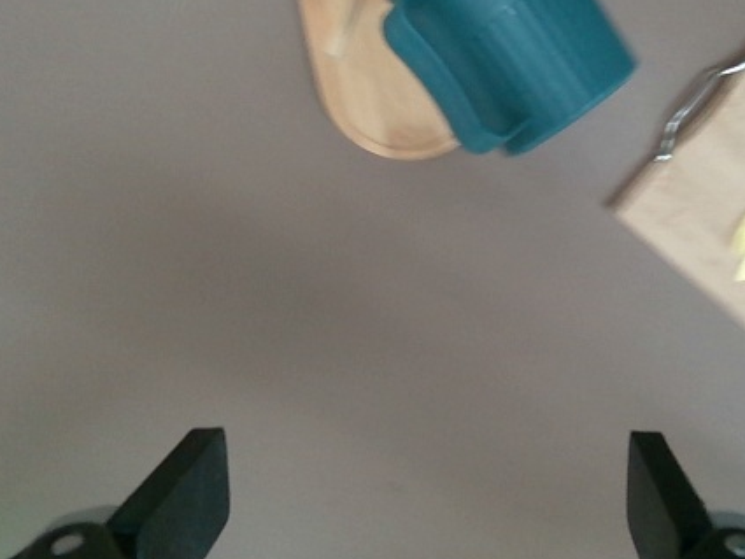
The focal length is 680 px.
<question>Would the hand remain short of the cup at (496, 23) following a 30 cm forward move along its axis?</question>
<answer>No</answer>
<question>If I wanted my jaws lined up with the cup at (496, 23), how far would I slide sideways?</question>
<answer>Right 2.1 cm</answer>
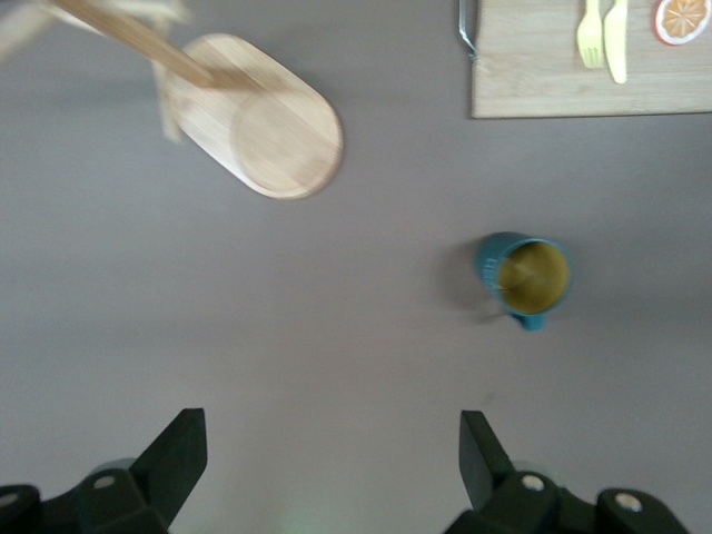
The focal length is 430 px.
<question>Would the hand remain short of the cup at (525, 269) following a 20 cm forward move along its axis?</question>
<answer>Yes</answer>
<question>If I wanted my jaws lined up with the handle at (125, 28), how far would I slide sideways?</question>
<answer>Left 17.0 cm</answer>
